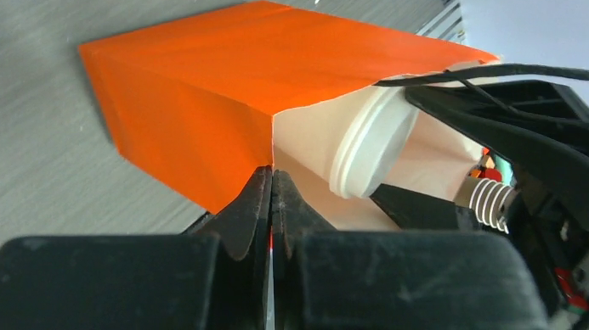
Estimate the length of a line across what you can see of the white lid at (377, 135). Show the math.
Physical size ≈ 7.2 cm
Edge pixels: (340, 195), (402, 96)
Size in the image = sqrt((402 - 340)^2 + (195 - 96)^2) = 117 px
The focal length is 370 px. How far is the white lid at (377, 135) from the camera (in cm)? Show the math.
Distance from the camera = focal length * physical size / size in the image = 370 * 7.2 / 117 = 22.8 cm
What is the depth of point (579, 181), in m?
0.147
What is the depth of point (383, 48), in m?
0.261
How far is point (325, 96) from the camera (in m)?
0.188
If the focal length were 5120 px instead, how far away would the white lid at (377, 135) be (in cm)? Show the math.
Distance from the camera = focal length * physical size / size in the image = 5120 * 7.2 / 117 = 315.1 cm
